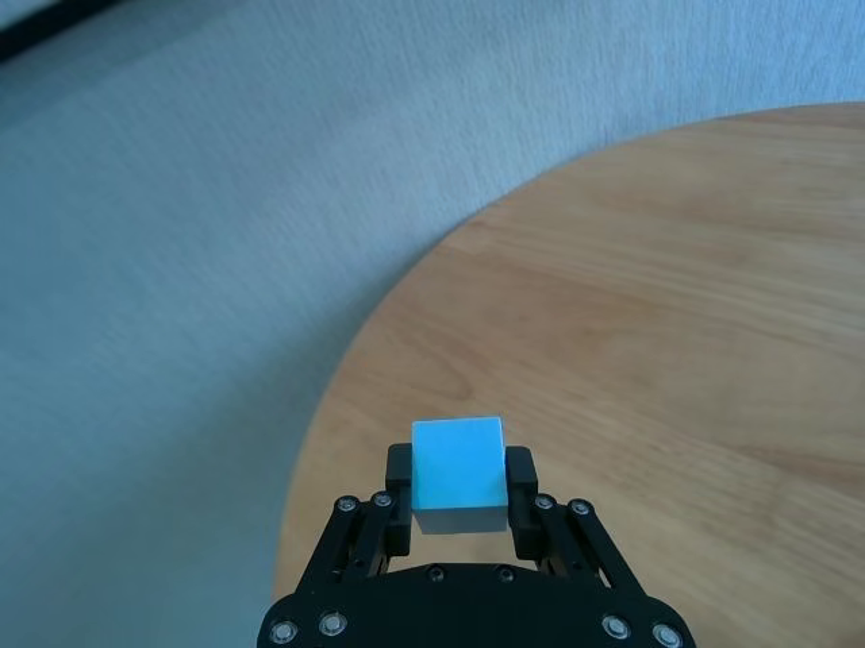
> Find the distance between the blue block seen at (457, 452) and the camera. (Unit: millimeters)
164
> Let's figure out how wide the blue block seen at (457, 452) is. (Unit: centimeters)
2.8
